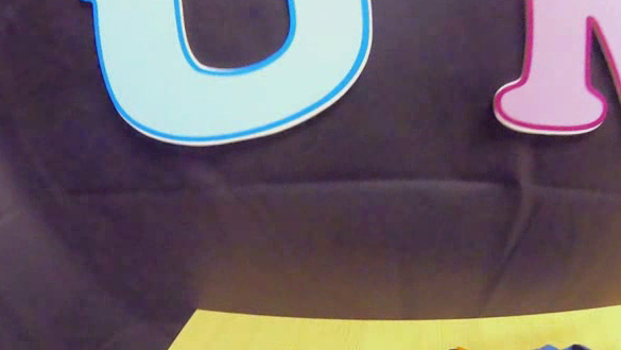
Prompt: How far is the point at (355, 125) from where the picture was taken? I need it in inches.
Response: The camera is 11.1 inches from the point at (355, 125).

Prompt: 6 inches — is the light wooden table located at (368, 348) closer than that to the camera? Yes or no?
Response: No.

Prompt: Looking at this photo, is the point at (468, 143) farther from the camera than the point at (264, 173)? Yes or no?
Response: No.

